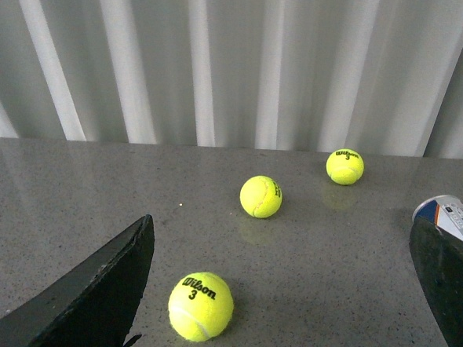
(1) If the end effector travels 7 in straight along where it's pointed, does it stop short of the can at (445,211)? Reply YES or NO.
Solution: YES.
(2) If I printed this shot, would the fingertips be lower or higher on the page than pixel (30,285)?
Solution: Higher.
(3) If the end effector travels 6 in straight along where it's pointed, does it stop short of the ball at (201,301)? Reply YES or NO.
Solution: NO.
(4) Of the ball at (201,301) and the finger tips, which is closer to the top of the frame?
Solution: The finger tips.
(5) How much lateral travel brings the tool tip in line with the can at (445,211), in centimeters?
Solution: right: 25.2
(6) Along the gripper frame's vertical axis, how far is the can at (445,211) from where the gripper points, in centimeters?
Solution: down: 19.4
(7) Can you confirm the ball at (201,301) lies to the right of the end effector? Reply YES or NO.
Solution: NO.
